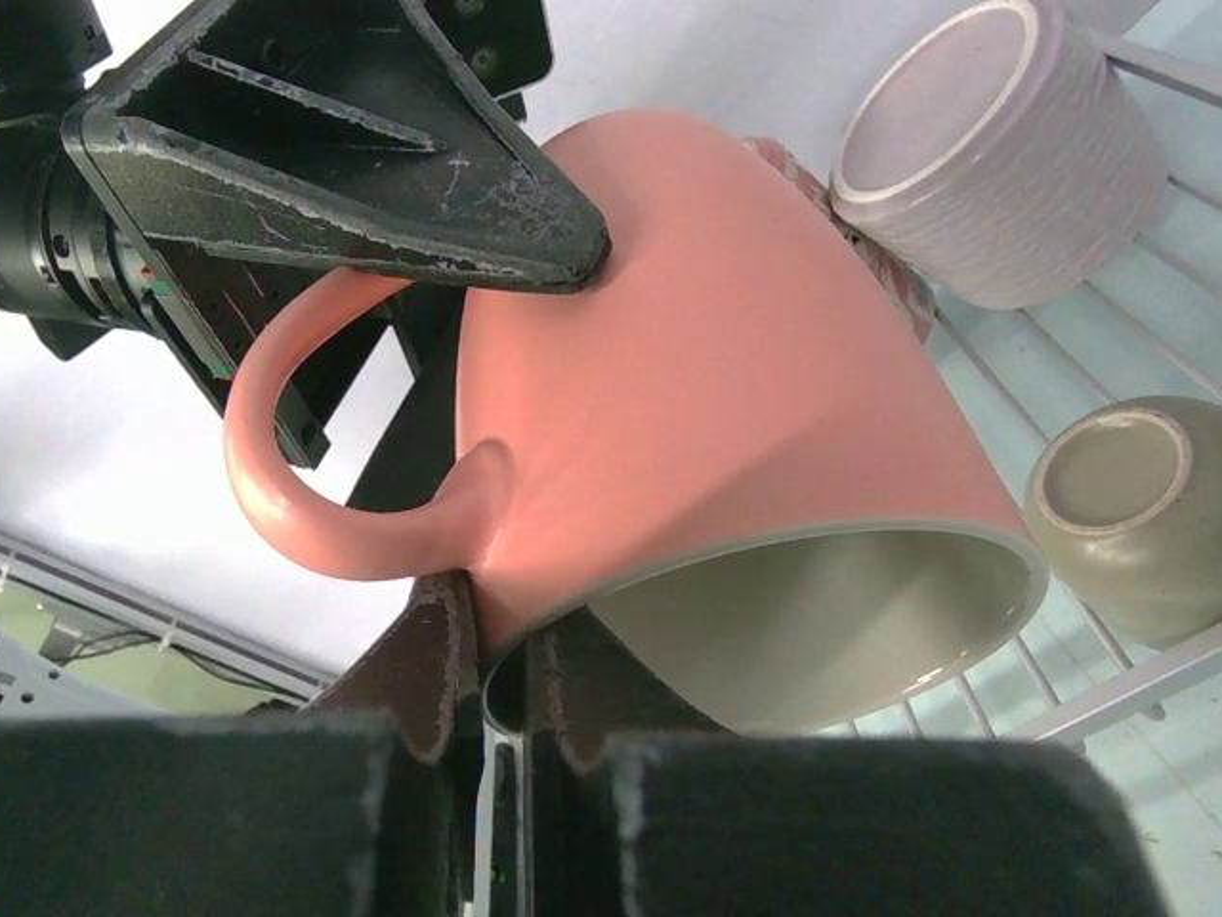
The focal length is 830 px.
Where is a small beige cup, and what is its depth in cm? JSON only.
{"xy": [1173, 491], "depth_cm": 20.9}
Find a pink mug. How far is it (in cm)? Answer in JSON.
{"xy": [724, 482], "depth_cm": 9.5}
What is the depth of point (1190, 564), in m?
0.210
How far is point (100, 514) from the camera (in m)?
0.746
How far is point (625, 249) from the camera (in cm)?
12.0
